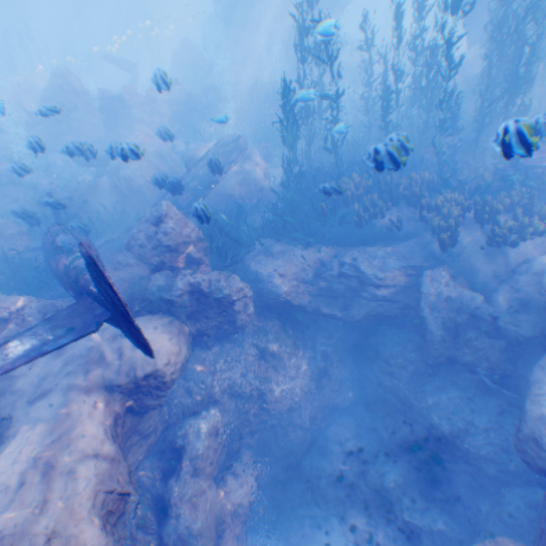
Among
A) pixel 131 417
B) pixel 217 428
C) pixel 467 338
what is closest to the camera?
pixel 131 417

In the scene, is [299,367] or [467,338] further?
[299,367]

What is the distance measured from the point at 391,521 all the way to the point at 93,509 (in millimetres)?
8986

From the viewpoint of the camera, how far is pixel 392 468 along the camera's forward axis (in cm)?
1274

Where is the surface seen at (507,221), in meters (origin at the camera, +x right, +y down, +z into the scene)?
(5.74, -1.24, 11.18)

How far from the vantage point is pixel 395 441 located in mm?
12928

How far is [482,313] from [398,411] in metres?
3.90

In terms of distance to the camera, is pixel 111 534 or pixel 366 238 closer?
pixel 111 534

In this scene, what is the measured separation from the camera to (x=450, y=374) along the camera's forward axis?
11.9m

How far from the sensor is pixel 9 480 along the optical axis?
20.0 ft

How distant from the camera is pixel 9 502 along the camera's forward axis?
5.82m

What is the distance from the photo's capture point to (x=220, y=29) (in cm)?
4269

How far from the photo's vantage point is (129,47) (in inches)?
2605

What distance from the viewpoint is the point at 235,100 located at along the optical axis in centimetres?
2681

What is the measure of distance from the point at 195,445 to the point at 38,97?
3131 centimetres

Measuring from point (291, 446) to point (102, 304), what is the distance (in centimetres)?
772

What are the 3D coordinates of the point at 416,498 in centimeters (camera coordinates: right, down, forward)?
(390, 618, 1216)

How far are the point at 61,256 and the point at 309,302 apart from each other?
250 inches

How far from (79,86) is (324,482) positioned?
24431 mm

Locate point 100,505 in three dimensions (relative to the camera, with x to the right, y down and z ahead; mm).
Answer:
(-2515, 3378, 6273)

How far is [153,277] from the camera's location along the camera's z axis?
10.5m

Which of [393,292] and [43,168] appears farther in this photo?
[43,168]

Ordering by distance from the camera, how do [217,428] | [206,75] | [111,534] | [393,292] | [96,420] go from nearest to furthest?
1. [111,534]
2. [96,420]
3. [217,428]
4. [393,292]
5. [206,75]
